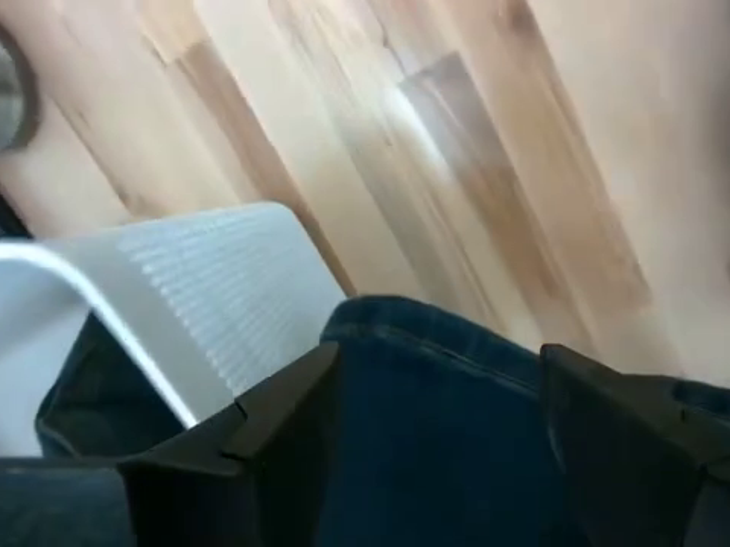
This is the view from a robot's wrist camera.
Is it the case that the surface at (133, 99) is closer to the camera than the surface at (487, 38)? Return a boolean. False
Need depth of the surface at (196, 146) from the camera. The surface at (196, 146) sits about 0.346 meters away.
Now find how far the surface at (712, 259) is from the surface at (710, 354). 0.068 meters or so.
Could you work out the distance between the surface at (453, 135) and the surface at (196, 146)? Around 0.176 meters, point to point.
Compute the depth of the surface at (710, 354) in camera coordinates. I'd say 0.305 meters.
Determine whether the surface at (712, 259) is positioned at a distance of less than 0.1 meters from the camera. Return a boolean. False
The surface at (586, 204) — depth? It's 0.291 meters away.
